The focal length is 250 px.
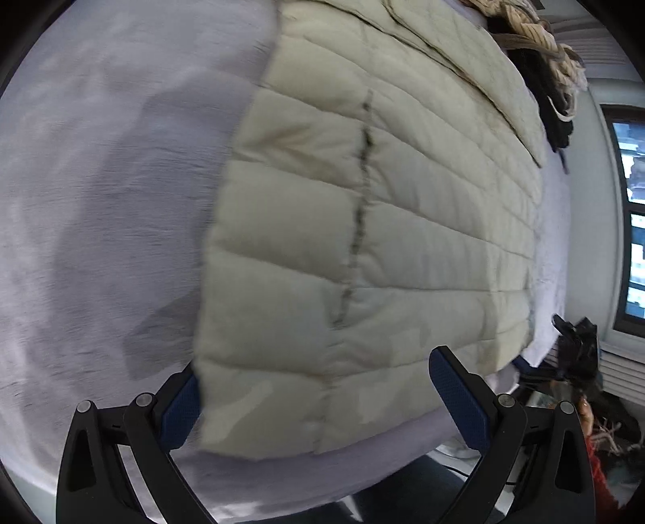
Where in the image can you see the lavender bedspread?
(100, 181)

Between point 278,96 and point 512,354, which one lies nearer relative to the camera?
point 278,96

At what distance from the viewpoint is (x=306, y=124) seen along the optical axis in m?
0.096

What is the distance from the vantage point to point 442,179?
0.450ft

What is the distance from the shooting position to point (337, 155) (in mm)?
101

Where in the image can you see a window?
(633, 225)

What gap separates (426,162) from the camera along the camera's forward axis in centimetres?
12.9

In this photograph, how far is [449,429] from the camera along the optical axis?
182mm

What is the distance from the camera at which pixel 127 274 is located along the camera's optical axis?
0.293 ft

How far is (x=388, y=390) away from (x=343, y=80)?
0.548 feet

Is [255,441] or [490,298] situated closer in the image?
[255,441]

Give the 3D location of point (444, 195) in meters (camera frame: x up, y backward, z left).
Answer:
(0.049, -0.138, -0.076)

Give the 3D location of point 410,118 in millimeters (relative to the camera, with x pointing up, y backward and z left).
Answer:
(93, -122, -51)

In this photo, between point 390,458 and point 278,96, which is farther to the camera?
point 390,458

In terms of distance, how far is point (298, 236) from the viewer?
0.308 ft

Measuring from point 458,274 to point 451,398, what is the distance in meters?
0.092

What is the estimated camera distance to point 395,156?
0.379ft

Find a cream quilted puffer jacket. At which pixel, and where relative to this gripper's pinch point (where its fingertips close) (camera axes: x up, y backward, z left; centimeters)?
[383,225], offset (5.7, 1.8, -2.8)

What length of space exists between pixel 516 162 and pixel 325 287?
0.276 m

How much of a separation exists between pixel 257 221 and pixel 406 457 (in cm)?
21.1
